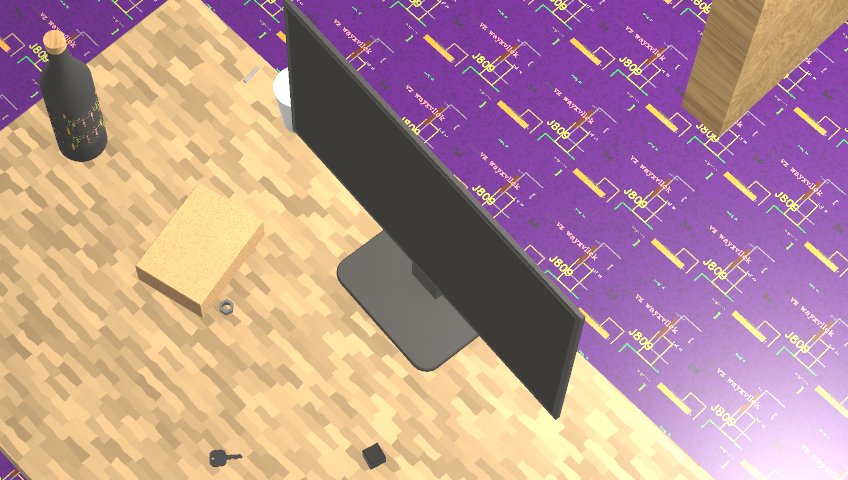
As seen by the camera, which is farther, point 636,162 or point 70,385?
point 636,162

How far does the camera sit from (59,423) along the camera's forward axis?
111.21 inches

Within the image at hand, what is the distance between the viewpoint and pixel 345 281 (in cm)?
291.8

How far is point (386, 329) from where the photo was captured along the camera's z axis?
2.887m

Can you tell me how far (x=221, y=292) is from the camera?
2913 mm

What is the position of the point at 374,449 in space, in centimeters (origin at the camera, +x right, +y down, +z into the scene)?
(-7.0, 29.7, 279.4)

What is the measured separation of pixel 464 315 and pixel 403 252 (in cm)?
18.4

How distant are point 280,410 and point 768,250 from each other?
1.254 metres

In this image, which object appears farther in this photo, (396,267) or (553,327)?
(396,267)

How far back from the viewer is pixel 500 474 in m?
2.809

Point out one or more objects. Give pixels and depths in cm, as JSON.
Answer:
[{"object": "key", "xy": [221, 458], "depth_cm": 280.5}, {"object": "monitor", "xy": [427, 234], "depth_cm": 271.6}]

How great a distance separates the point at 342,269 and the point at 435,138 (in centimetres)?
92.7

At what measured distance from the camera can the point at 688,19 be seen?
3937 mm

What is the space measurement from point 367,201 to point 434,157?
1.158ft

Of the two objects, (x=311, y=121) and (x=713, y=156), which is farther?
(x=713, y=156)

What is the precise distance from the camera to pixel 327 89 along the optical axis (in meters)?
2.685

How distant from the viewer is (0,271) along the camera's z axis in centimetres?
292.2

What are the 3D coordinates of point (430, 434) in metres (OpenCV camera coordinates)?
(0.009, 0.279, 2.832)
